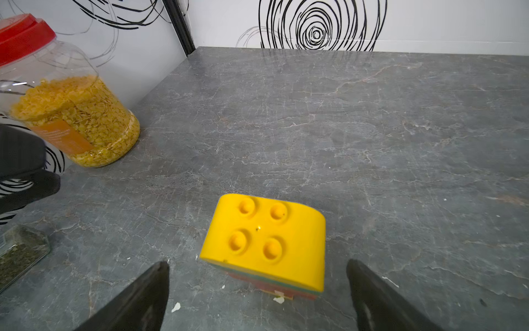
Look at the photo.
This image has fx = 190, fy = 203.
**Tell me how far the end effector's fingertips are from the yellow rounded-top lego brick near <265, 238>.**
approx. 2.3 centimeters

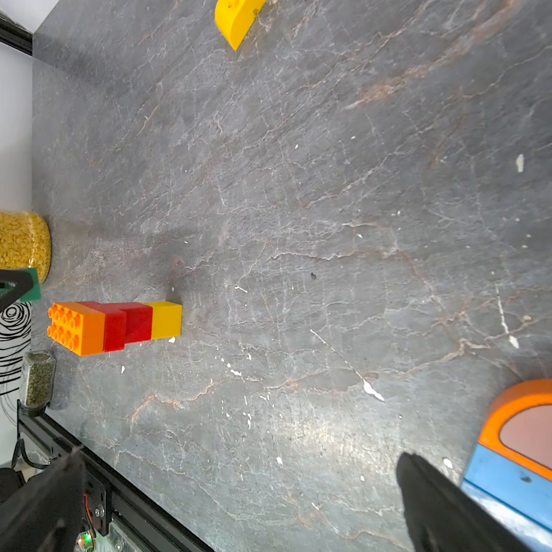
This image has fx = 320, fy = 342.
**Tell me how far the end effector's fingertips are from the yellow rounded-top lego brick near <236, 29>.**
approx. 32.9 centimeters

